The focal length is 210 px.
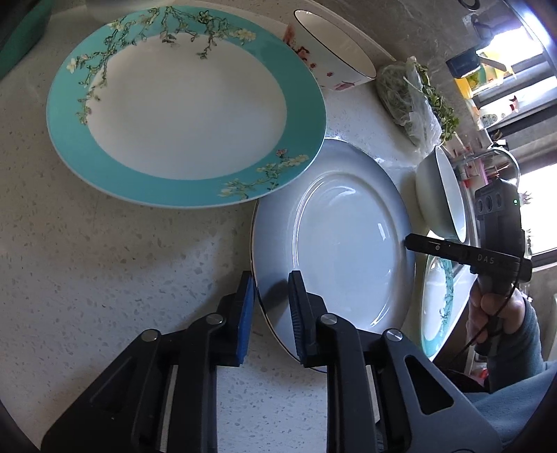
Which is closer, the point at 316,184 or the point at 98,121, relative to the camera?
the point at 98,121

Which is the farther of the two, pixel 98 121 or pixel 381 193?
pixel 381 193

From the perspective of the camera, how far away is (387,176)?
22.1 centimetres

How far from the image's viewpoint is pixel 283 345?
0.453 ft

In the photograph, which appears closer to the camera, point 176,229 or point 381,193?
point 176,229

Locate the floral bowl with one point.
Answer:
(331, 52)

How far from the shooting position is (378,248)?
0.206 m

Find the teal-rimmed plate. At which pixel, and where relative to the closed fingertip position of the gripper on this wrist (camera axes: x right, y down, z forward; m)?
(173,104), offset (-0.074, -0.131, 0.005)

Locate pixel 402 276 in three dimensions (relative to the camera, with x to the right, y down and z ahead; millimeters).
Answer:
(155, 54, 220)

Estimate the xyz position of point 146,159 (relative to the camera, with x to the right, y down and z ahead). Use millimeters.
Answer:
(-80, -45, 118)

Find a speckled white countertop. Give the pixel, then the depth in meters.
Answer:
[104,244], 0.107 meters

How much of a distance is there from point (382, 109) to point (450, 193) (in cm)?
21.3

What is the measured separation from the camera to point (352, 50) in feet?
0.781

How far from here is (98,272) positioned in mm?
102

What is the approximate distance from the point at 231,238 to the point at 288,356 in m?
0.102

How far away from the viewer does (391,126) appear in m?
0.322

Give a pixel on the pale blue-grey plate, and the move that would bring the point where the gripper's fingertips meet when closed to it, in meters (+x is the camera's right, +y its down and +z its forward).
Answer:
[341,244], offset (0.061, -0.023, 0.051)

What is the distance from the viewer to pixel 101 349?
91 millimetres

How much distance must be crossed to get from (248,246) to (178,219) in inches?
2.06

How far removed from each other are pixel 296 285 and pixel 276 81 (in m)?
0.196

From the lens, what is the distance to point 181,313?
0.124 metres
